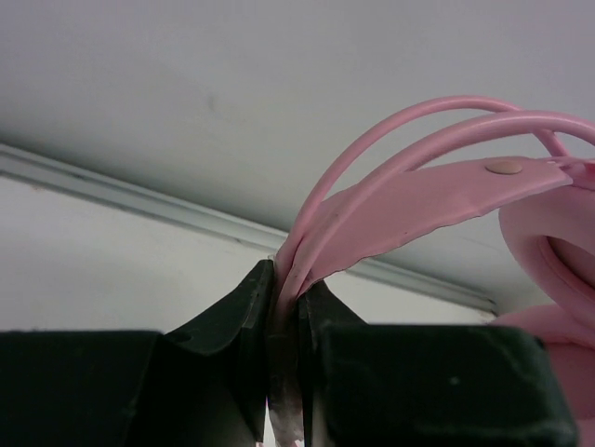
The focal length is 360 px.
1. How much distance separates the camera from the spot at pixel (64,22) (cm)? No need to be exact. Tell me briefly.
Maybe 38 centimetres.
2. If you measured from the camera, would the spot at pixel (394,31) or the spot at pixel (46,308) be closer? Tell me briefly.
The spot at pixel (394,31) is closest.
3. Tell me the distance between the camera and the spot at pixel (93,74). (Unit: cm) No need to be exact. Tell me briefly.
43 centimetres from the camera.
4. At what distance from the camera does the spot at pixel (138,240) appear (cm)? No need to be exact. Tell me briefly.
55 centimetres or so.
5. Determine whether the spot at pixel (312,20) or the spot at pixel (480,265) is closer to the camera. Tell me briefly.
The nearer one is the spot at pixel (312,20).
6. What is the distance between the spot at pixel (64,22) and the spot at pixel (138,240), measured point to point (cm)? No need to be exact. Tell me briefly.
Roughly 29 centimetres.
